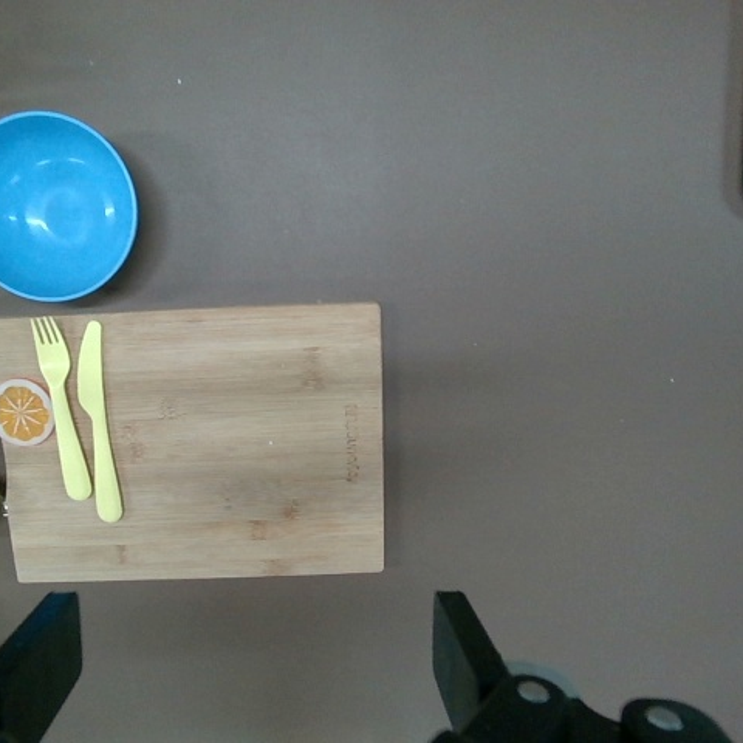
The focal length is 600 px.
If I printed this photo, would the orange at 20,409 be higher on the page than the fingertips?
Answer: Yes.
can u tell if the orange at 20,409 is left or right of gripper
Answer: Confirmed: left.
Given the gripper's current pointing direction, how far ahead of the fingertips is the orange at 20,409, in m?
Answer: Roughly 0.336 meters.
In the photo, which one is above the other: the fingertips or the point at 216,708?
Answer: The fingertips appear above the point at 216,708 in the photo.
